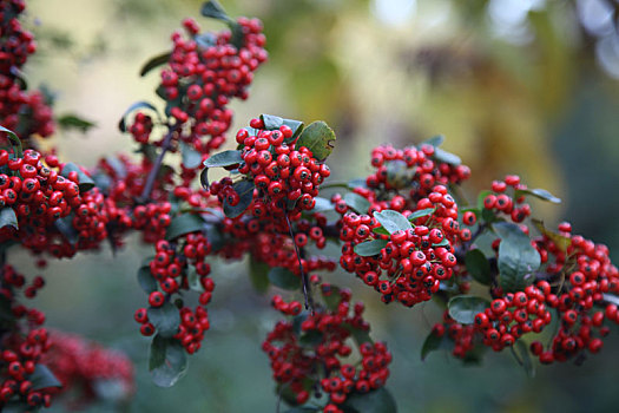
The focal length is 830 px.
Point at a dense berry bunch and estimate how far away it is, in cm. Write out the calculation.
Position in the image: (406, 249)
Edge pixels: (347, 270), (459, 227)
Span in pixels = sqrt((459 - 347)**2 + (270 - 227)**2) = 120 px
Physical span ~ 4.5 cm
Depth = focal length * physical span / span in pixels = 830 * 4.5 / 120 = 31.1 cm
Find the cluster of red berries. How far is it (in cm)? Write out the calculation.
Position in the image: (208, 80)
Edge pixels: (145, 142), (245, 19)
Span in pixels = sqrt((245 - 145)**2 + (142 - 19)**2) = 159 px
Physical span ~ 7.2 cm
Depth = focal length * physical span / span in pixels = 830 * 7.2 / 159 = 37.6 cm
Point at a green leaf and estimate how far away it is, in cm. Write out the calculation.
Position in the image: (515, 257)
Edge pixels: (509, 222), (520, 289)
Span in pixels = sqrt((520 - 509)**2 + (289 - 222)**2) = 68 px
Physical span ~ 2.8 cm
Depth = focal length * physical span / span in pixels = 830 * 2.8 / 68 = 34.2 cm
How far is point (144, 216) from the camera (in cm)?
35.6
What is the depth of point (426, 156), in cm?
36.8
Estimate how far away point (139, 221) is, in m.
0.357
